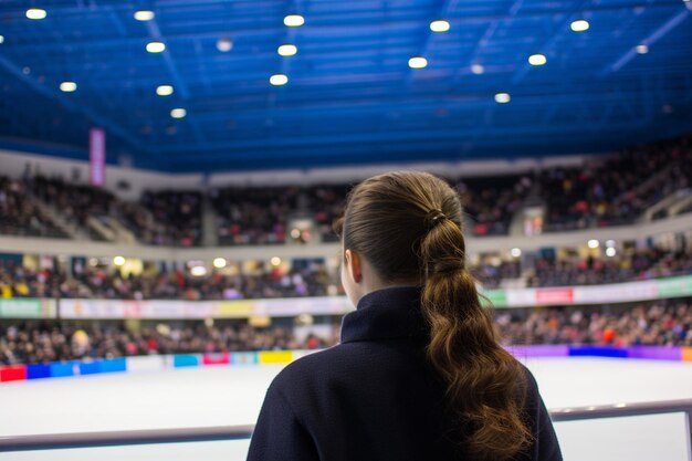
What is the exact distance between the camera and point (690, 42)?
28.0 metres

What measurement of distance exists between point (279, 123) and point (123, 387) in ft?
56.3

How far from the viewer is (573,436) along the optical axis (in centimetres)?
290

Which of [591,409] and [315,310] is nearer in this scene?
[591,409]

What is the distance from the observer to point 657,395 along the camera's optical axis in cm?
1504

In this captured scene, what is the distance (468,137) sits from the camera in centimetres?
4144

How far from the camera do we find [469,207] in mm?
47250

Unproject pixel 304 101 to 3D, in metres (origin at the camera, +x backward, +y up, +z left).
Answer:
(-33.41, 4.74, 1.52)

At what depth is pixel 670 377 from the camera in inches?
787

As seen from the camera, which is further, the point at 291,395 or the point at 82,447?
the point at 82,447

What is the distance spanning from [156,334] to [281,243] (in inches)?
389

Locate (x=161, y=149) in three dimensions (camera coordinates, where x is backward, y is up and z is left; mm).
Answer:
(-41844, 3701, 8442)

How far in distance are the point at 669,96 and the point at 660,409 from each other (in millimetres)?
34516

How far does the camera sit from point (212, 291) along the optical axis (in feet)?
141

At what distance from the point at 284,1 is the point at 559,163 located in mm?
27943

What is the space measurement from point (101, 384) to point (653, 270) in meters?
22.7

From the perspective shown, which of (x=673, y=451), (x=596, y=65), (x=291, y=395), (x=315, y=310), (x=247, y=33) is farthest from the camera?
(x=315, y=310)

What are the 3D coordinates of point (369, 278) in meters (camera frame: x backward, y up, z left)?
(-1.89, -0.10, -0.05)

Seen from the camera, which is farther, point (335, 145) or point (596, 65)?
point (335, 145)

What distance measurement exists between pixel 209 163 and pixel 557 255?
17.8 metres

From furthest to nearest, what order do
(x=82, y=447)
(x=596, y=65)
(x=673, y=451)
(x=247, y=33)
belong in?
(x=596, y=65) → (x=247, y=33) → (x=673, y=451) → (x=82, y=447)

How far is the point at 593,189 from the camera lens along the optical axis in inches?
1772

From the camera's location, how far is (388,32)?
83.2 ft
